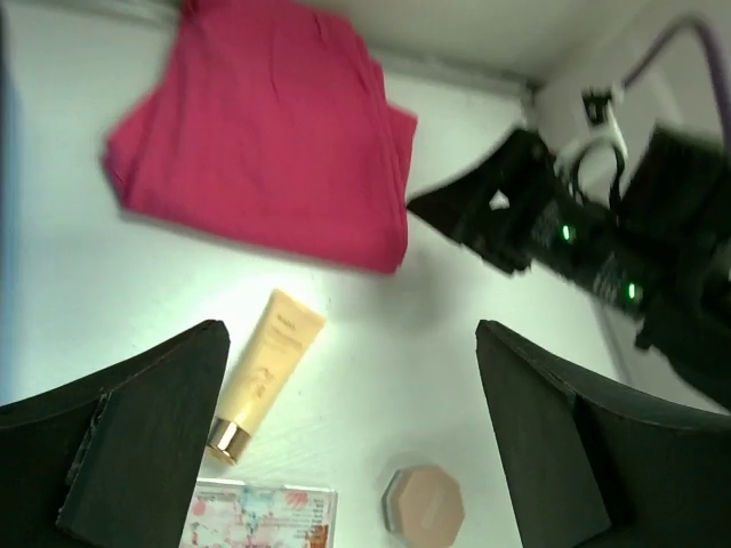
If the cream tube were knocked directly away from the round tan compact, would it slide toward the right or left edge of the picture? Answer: left
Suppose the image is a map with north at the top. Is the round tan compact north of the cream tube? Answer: no
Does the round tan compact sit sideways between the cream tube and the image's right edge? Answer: yes
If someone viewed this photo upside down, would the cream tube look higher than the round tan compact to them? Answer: no
